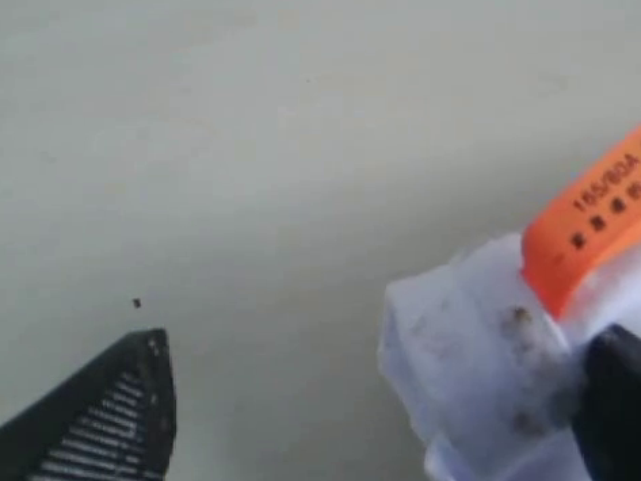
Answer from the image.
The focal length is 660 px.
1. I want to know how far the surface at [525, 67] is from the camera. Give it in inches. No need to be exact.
It's roughly 9 in from the lens.
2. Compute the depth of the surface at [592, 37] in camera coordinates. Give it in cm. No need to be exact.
The depth is 23 cm.
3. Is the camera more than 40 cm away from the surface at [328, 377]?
no
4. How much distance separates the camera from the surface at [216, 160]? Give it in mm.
About 260 mm.
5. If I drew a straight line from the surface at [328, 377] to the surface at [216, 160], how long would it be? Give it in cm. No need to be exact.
Estimated: 9 cm.
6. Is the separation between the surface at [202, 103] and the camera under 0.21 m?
no
